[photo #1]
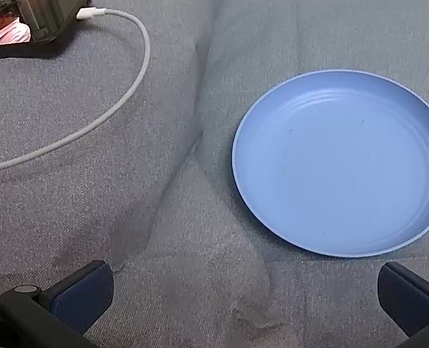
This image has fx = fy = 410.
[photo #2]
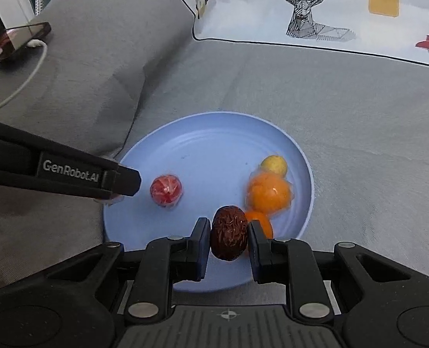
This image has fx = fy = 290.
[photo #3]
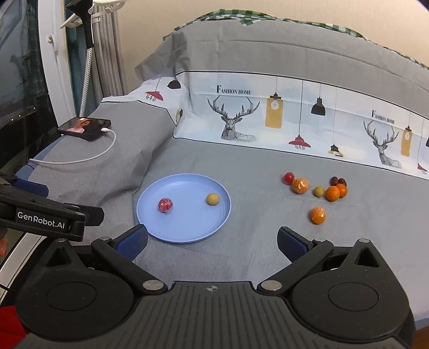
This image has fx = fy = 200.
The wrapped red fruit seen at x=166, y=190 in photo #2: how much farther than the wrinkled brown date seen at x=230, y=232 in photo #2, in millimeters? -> 139
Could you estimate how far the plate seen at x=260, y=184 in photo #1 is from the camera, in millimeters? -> 356
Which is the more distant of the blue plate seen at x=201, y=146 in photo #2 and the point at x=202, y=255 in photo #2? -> blue plate seen at x=201, y=146 in photo #2
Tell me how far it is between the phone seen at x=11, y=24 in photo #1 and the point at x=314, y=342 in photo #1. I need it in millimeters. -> 352
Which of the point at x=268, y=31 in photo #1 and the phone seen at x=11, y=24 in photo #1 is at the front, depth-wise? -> phone seen at x=11, y=24 in photo #1
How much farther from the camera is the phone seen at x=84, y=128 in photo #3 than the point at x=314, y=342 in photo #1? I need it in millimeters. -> 105
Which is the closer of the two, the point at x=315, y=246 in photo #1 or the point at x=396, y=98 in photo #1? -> point at x=315, y=246 in photo #1
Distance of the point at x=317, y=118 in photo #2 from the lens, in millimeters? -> 328
